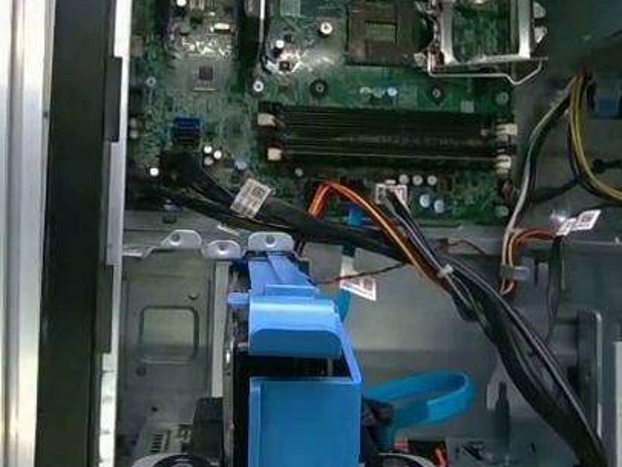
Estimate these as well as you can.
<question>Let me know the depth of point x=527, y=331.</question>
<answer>Approximately 32.1 centimetres.</answer>
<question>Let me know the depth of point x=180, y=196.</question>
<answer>Approximately 31.6 centimetres.</answer>
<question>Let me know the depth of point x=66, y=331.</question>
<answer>Approximately 20.6 centimetres.</answer>
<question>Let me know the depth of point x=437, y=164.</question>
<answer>Approximately 38.4 centimetres.</answer>
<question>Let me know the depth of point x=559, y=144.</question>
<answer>Approximately 41.5 centimetres.</answer>
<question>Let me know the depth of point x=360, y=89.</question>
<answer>Approximately 38.5 centimetres.</answer>
